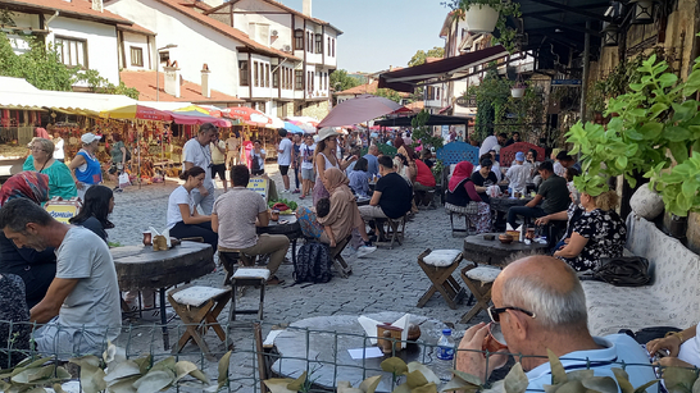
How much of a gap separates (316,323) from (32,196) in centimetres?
334

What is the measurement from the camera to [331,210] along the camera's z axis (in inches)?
315

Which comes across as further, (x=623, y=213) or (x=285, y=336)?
(x=623, y=213)

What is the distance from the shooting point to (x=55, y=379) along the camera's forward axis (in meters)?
2.06

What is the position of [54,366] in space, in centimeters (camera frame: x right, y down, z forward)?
(-102, 59, 208)

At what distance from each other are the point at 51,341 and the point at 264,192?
5640 mm

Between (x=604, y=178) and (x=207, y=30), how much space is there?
125 feet

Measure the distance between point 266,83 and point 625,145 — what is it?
4186cm

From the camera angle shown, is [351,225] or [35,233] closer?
[35,233]

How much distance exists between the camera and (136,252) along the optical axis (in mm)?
5877

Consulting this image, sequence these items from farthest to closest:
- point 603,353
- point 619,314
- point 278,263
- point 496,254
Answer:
point 278,263, point 496,254, point 619,314, point 603,353

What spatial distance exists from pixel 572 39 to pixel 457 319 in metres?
8.68

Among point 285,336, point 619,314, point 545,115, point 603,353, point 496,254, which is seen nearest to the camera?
point 603,353

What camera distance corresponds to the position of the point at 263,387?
264 centimetres

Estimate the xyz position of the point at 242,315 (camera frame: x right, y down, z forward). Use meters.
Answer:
(-1.17, 1.30, 6.55)

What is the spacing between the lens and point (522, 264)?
7.38ft

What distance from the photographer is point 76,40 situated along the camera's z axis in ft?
84.3

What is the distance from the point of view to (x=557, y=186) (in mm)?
8416

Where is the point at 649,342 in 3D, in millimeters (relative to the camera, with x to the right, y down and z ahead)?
(1942, 948, 3809)

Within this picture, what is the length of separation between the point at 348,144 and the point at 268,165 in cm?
533

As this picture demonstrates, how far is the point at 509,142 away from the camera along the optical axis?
17.1 metres

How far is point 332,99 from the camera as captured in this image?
2524 inches

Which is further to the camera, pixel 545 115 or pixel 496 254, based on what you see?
pixel 545 115
